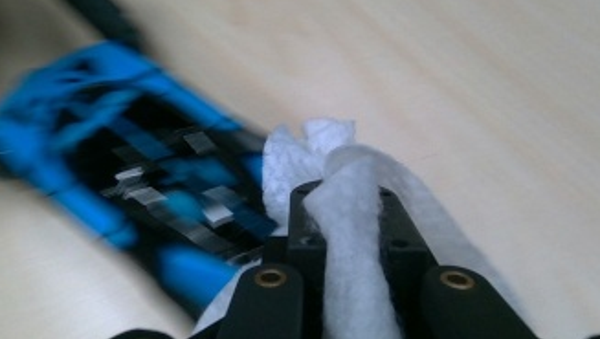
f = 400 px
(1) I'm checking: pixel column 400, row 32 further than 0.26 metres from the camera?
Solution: No
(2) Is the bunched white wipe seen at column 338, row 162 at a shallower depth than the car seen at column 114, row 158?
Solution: Yes
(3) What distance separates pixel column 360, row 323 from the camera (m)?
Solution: 0.070 metres or so.
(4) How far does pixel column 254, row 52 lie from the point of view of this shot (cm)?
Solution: Around 19.6 centimetres.
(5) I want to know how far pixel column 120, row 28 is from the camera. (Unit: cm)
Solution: The depth is 17.1 centimetres.
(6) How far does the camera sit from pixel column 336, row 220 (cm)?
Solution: It's roughly 8.4 centimetres from the lens.
